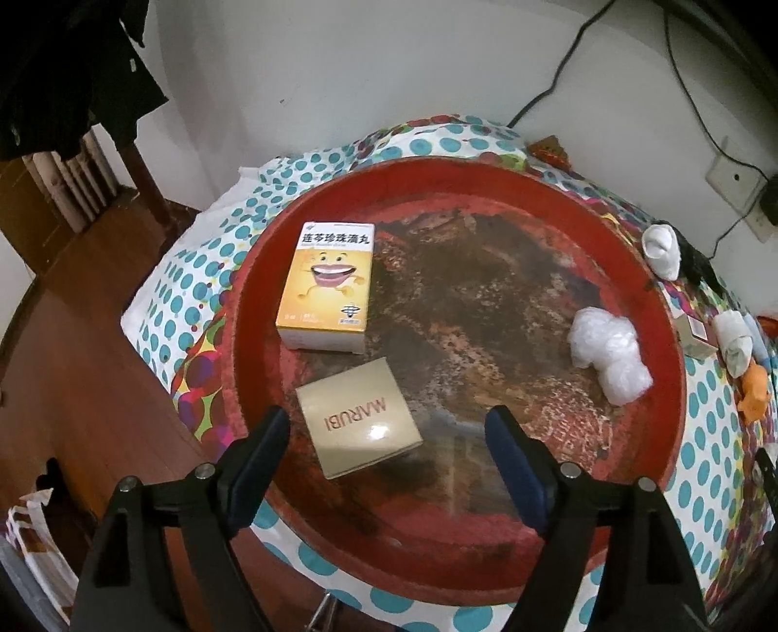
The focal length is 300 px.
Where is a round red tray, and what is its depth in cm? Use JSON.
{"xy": [487, 262], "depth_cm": 22.5}
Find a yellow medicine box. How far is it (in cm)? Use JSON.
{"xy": [322, 312], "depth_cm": 16.3}
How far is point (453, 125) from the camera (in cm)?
29.7
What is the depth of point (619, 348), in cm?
14.9
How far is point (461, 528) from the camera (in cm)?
13.4
